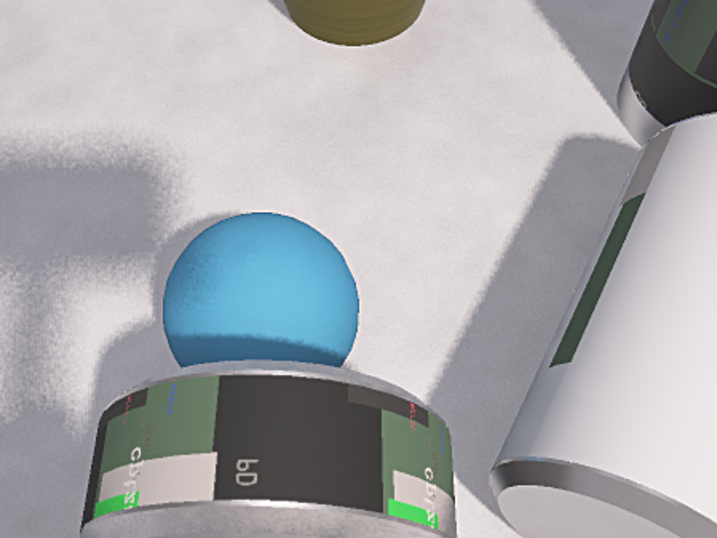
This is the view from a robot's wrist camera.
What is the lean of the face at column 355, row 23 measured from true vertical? 12°
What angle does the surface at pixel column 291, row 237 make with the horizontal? 29°
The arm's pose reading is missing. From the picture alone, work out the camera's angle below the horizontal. 59°
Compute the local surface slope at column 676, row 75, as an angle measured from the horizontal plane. 90°
